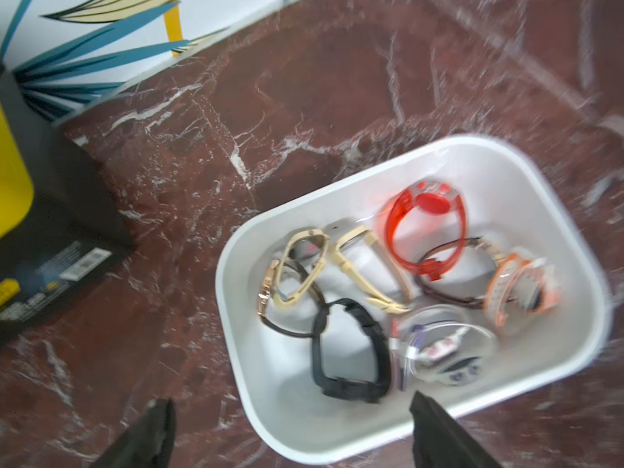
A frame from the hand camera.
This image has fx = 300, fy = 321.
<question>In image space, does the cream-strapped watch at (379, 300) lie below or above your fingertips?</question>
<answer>above</answer>
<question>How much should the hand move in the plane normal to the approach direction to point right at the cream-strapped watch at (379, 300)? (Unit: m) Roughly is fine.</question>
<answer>right by 0.07, down by 0.06</answer>
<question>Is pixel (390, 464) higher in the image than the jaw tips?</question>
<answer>no</answer>
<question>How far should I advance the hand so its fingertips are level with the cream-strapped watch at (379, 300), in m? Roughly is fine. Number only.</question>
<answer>0.13</answer>
